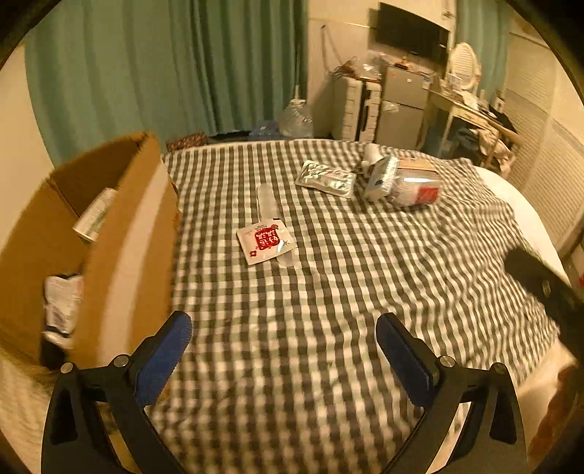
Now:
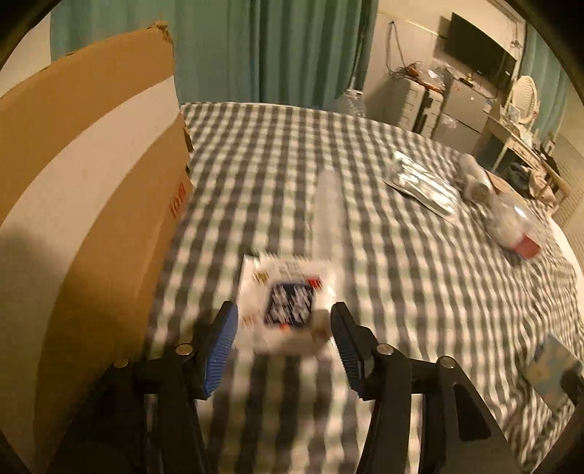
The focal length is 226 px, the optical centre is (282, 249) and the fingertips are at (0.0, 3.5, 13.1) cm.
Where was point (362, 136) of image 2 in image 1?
[282, 156]
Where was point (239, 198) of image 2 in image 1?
[208, 213]
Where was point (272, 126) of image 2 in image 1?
[221, 163]
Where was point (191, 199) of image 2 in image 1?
[182, 220]
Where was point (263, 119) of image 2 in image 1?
[215, 159]
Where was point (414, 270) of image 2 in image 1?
[311, 230]
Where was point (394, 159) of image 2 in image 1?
[303, 166]
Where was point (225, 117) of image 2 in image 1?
[190, 162]
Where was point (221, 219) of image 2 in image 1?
[200, 226]
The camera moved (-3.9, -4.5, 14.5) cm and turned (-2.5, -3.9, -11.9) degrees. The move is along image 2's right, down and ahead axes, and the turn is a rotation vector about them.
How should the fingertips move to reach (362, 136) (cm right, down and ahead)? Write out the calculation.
Same point in image 1: (282, 156)
Lens distortion: too large to triangulate
Depth by eye ≈ 25.8 cm
Right of the camera ≈ 10.6 cm
Down from the camera ≈ -14.9 cm
From the fingertips = (right, down, depth) − fingertips = (10.6, -14.9, 25.8) − (0.0, 3.5, 13.1) = (10.6, -18.4, 12.7) cm
Between the fingers? no
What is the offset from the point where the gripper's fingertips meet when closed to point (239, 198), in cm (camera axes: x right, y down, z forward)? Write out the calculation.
Same point in image 1: (208, 213)
Lens distortion: small
With the camera's turn undone = (208, 213) rotated by (2.5, 3.9, 11.9) degrees = (234, 191)
Parallax in y = 191 − 198 = -7 px, too small to triangulate
Depth by eye ≈ 18.8 cm
Right of the camera ≈ -3.7 cm
Down from the camera ≈ -4.4 cm
From the fingertips = (right, down, depth) − fingertips = (-3.7, -4.4, 18.8) − (0.0, 3.5, 13.1) = (-3.7, -7.9, 5.7) cm
Between the fingers? no
